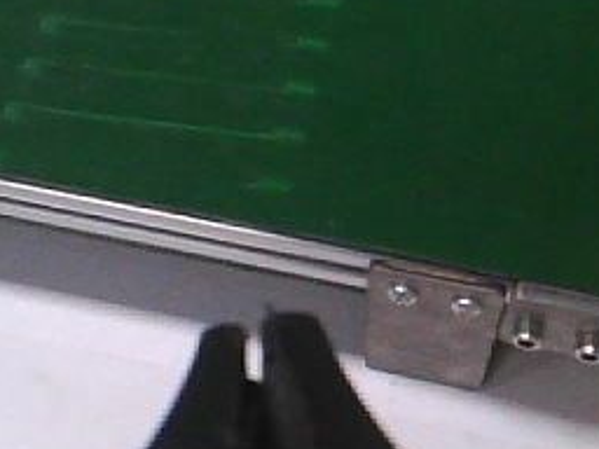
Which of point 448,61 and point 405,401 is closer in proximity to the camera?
point 448,61

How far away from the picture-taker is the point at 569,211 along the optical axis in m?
0.286

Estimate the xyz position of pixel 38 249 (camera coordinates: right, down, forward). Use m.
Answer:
(-0.083, 0.008, 0.365)

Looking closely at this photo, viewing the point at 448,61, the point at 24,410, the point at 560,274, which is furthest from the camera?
the point at 24,410

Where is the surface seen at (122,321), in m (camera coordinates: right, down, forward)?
(-0.054, 0.029, 0.354)

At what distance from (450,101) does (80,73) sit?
0.099 meters

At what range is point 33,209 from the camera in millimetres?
300

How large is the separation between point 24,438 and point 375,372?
0.103 metres

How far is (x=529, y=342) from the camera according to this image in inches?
11.30

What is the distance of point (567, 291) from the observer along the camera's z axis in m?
0.276

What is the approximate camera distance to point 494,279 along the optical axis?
0.920ft

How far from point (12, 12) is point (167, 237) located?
0.263 ft

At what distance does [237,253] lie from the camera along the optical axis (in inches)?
11.54

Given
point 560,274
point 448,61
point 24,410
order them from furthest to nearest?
point 24,410
point 448,61
point 560,274

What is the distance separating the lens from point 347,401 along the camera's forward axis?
97 millimetres

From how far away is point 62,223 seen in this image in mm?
302

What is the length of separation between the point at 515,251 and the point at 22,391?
0.154 metres

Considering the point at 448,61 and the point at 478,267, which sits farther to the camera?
the point at 448,61

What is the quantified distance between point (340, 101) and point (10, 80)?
89 millimetres

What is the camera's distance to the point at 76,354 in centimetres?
35.0

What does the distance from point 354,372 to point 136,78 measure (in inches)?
4.31

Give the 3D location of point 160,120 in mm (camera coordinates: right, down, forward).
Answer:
(-36, -27, 299)
